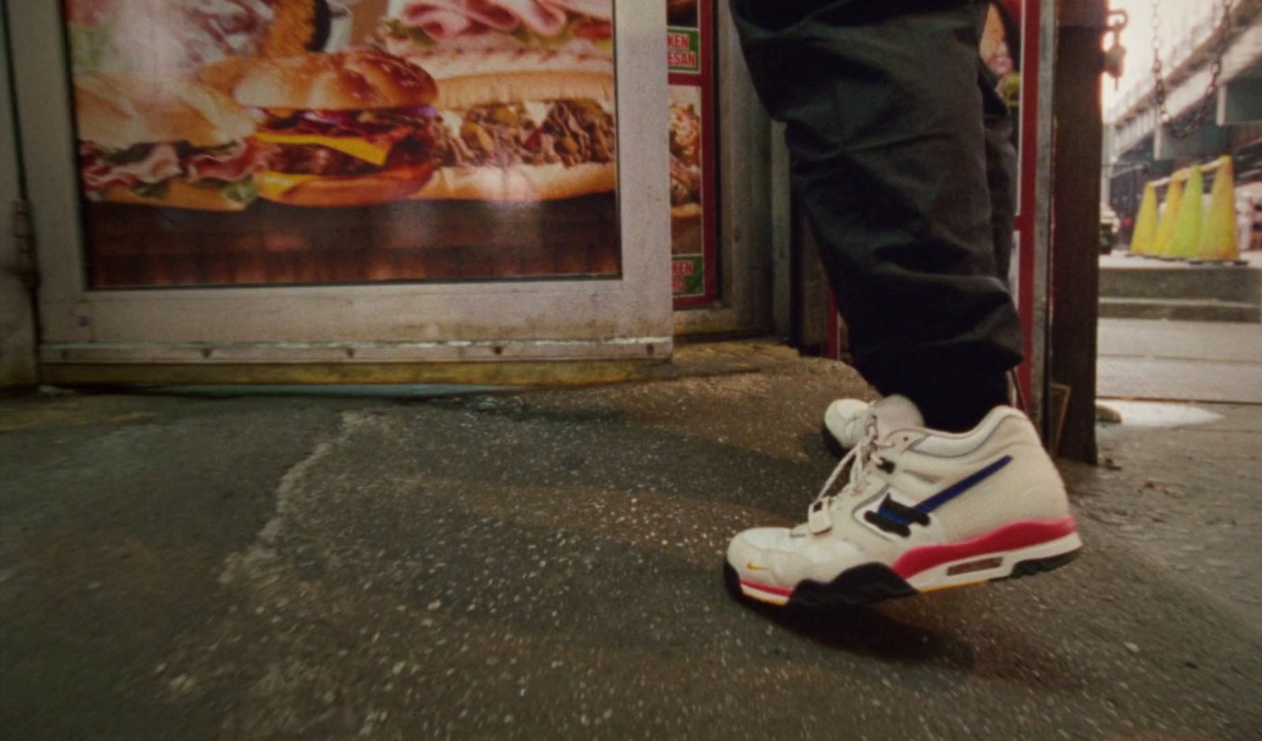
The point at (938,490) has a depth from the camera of 83.3 cm.
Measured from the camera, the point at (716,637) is 84.3 cm away.
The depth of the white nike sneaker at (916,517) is 83.0 cm.
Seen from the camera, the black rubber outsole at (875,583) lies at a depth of 82.8 cm.
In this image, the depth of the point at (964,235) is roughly 84.7 cm.
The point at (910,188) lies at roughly 83.3 cm from the camera.
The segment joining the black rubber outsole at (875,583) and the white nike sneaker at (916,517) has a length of 6.9 cm.
